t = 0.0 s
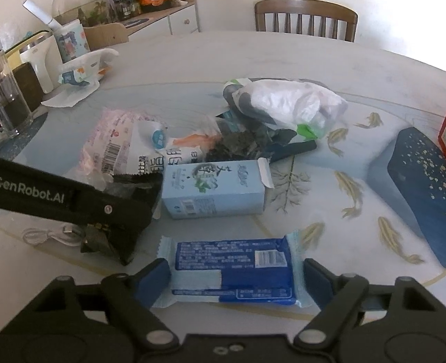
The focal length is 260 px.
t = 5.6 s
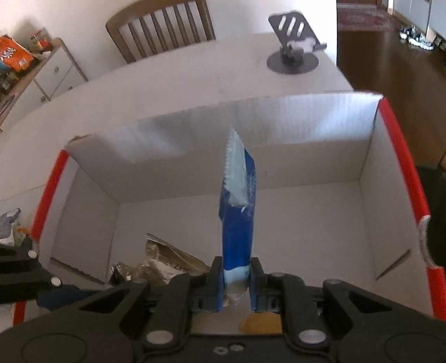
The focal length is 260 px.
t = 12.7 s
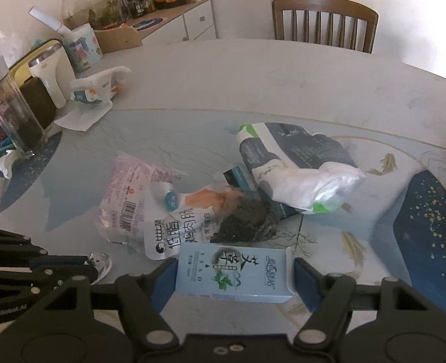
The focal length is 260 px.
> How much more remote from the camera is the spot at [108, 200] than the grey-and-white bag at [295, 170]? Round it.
~5 cm
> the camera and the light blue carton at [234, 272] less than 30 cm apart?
Yep
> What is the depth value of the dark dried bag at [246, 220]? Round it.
~21 cm
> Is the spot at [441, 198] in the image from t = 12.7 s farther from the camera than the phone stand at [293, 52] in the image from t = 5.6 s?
Nope
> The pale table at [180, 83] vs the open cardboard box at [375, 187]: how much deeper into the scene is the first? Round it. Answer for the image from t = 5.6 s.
~23 cm
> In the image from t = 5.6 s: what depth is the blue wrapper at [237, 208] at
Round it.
~9 cm
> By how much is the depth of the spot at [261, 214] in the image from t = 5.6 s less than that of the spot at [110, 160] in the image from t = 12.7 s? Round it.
9 cm
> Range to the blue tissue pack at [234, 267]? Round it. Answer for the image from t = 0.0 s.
~14 cm
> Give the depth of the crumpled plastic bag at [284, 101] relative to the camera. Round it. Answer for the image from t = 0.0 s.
~18 cm
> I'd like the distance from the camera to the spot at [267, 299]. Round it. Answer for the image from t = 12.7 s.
~12 cm
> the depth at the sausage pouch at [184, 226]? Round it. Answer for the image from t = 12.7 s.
~23 cm
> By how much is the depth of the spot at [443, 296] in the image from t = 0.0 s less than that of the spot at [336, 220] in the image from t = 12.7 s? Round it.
11 cm
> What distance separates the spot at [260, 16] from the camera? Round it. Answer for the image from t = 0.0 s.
~99 cm
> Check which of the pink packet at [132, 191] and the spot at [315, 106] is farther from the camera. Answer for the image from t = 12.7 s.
The spot at [315, 106]
